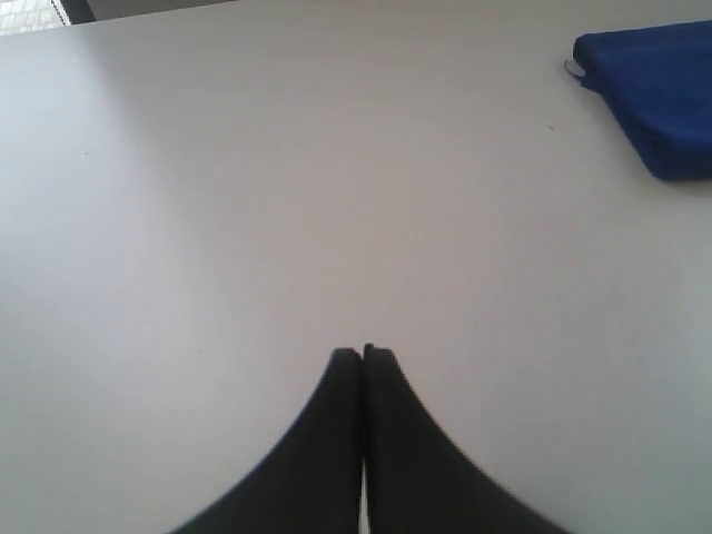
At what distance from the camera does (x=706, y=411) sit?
228 mm

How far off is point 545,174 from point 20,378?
32.7cm

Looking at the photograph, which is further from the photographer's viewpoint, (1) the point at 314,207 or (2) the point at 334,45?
(2) the point at 334,45

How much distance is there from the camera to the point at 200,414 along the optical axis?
25.7cm

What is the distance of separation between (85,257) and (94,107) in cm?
22.8

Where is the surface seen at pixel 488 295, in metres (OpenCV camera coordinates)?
(0.071, 0.028, 0.288)

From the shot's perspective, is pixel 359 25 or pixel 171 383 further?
pixel 359 25

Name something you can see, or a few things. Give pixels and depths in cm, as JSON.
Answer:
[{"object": "small pale scrap", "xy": [572, 70], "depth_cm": 45.5}]

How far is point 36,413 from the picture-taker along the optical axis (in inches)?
10.61

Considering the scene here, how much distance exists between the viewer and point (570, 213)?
328 millimetres

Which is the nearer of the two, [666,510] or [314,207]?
[666,510]

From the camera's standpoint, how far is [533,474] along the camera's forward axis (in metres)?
0.218

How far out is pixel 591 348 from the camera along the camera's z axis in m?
0.257

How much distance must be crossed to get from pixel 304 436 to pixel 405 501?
2.1 cm

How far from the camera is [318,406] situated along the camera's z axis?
9.0 cm

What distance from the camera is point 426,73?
1.601 ft

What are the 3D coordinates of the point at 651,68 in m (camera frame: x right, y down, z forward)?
(0.220, -0.129, 0.409)

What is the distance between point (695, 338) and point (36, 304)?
35.3cm
